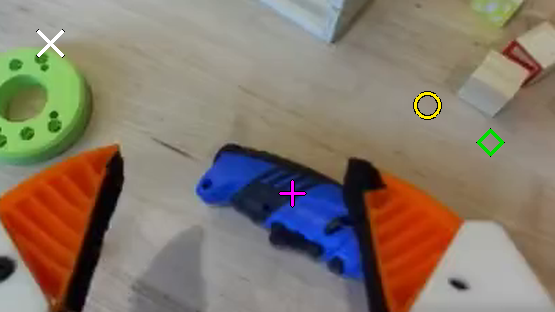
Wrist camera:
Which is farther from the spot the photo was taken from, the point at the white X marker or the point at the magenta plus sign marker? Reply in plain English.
Comparing the point at the magenta plus sign marker and the point at the white X marker, the more distant object is the point at the white X marker.
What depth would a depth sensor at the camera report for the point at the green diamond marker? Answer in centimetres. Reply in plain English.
The distance between the lens and the point at the green diamond marker is 37.9 centimetres.
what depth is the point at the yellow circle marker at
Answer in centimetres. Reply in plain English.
The point at the yellow circle marker is at a depth of 38.5 centimetres.
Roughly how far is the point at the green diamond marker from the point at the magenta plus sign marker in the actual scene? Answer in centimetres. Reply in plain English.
As the crow flies, the point at the green diamond marker to the point at the magenta plus sign marker is 16.0 centimetres.
